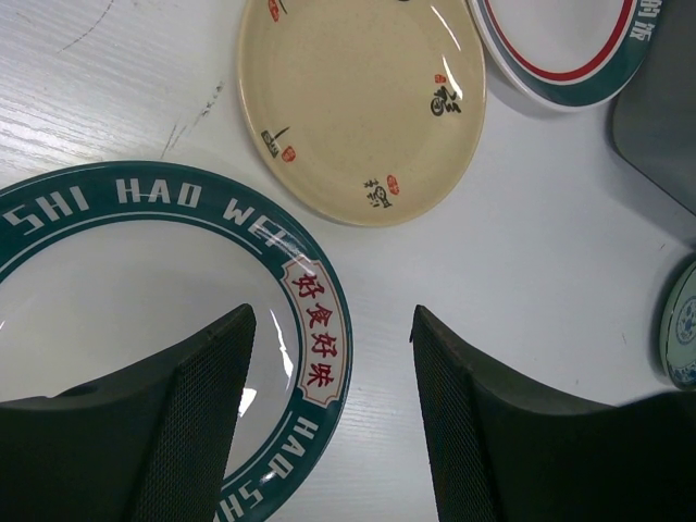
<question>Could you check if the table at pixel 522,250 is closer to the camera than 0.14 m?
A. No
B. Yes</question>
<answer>A</answer>
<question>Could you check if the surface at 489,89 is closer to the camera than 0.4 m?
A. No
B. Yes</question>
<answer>B</answer>
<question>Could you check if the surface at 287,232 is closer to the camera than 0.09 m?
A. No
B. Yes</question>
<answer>A</answer>
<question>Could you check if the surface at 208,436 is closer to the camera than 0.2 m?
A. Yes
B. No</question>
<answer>A</answer>
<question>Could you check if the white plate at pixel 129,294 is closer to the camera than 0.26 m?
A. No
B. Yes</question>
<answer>B</answer>
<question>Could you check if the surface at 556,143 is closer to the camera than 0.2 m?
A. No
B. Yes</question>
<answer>A</answer>
